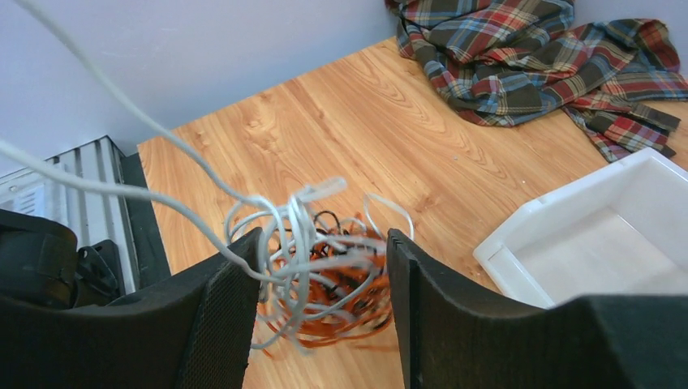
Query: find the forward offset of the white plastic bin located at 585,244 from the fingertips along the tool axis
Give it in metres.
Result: Estimated 0.104 m.
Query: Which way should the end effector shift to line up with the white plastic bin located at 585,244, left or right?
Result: Right, that's it.
